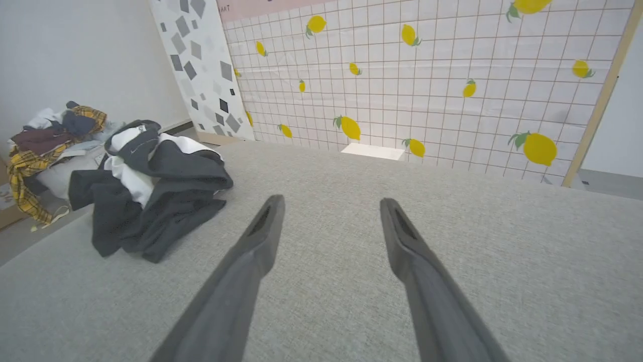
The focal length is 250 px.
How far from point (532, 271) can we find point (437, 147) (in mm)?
702

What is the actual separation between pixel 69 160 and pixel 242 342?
150.8cm

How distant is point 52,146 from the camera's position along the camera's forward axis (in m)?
1.017

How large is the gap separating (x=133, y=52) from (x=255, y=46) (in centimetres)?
112.1

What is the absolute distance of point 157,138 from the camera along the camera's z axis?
0.295 meters

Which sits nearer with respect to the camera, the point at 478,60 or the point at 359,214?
the point at 359,214

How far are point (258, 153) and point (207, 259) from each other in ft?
0.874

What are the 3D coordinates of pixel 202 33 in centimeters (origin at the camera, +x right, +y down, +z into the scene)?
(-54.9, -68.1, 113.5)

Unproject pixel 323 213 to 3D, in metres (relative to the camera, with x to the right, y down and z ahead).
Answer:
(0.004, 0.037, 0.274)

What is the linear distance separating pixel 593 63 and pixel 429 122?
0.390 m

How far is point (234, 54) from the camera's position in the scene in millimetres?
1100

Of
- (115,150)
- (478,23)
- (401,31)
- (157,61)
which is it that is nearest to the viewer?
(115,150)

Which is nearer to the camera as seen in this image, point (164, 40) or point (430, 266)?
point (430, 266)

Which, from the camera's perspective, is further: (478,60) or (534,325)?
(478,60)

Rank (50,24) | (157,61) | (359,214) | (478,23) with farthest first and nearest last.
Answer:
(157,61) → (50,24) → (478,23) → (359,214)

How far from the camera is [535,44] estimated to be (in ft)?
1.854

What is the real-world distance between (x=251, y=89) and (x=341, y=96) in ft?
1.544

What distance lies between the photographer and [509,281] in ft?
0.581

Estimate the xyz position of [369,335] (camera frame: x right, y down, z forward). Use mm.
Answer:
(32, 101, 160)

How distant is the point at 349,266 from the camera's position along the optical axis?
0.209 metres

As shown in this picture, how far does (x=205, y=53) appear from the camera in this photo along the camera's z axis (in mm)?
1192

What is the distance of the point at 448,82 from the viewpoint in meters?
0.708

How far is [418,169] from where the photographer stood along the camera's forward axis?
0.341 metres
